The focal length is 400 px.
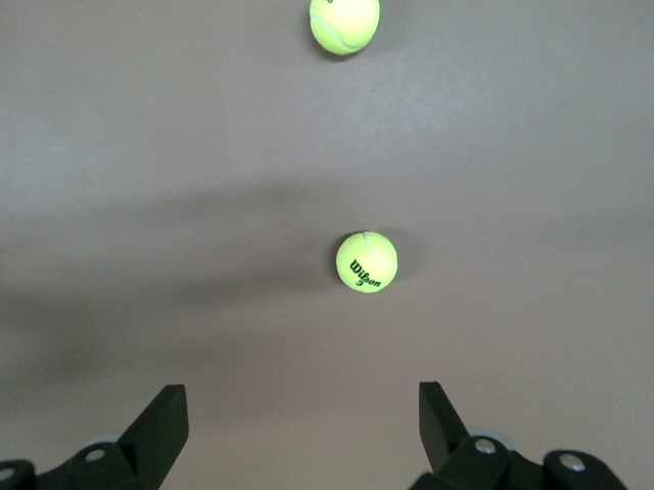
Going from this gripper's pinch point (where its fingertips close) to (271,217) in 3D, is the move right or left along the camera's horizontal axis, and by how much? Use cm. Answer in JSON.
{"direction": "left", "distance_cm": 5.8}

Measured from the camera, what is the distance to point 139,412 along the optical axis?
0.537m

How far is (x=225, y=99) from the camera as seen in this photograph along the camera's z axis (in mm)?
433

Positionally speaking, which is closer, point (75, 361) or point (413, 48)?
point (413, 48)

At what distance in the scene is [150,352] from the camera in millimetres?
515

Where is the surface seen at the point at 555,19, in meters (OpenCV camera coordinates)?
(0.236, -0.238, 0.410)

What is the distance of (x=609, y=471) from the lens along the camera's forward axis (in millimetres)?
92

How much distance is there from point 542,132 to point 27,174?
59.1 centimetres

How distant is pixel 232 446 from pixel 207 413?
61 millimetres

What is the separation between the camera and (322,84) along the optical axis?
0.428 metres

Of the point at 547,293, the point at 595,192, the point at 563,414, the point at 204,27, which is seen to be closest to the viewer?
the point at 204,27

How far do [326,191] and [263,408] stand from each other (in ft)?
1.008

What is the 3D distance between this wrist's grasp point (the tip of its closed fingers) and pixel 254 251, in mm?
329

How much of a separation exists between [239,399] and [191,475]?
149 mm

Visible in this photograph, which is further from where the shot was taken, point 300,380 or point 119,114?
point 300,380

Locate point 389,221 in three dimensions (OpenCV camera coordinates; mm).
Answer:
(71, -30, 467)

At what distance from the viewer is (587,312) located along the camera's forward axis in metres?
0.495

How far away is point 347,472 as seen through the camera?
1.843 feet

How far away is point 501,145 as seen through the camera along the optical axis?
17.45 inches

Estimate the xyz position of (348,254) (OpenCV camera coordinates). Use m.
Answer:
(0.021, 0.009, 0.431)

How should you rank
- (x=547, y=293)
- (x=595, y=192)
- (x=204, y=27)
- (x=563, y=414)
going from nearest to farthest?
(x=204, y=27)
(x=595, y=192)
(x=547, y=293)
(x=563, y=414)

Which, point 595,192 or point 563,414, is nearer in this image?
point 595,192

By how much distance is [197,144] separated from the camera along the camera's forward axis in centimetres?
44.5

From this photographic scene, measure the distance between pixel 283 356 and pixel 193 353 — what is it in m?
0.118

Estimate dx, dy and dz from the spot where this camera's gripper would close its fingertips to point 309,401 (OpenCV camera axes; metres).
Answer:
(-0.017, 0.150, 0.368)

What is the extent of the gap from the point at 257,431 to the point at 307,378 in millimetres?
110

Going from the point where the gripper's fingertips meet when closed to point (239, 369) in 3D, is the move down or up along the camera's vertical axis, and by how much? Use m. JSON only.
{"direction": "down", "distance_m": 0.102}
